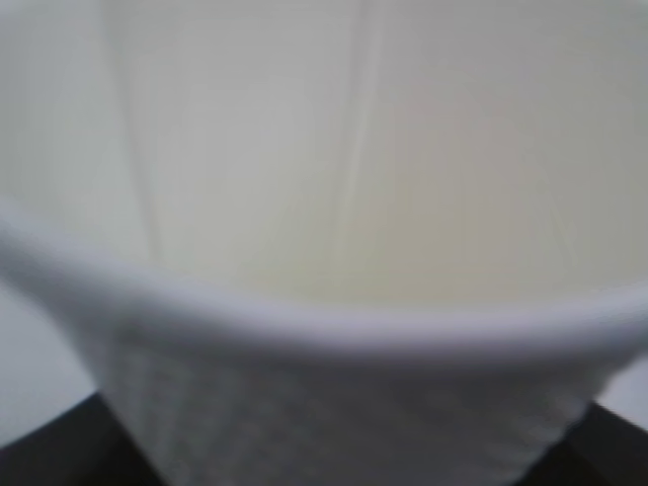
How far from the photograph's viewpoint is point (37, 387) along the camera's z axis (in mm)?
210

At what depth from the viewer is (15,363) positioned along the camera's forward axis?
21.7 cm
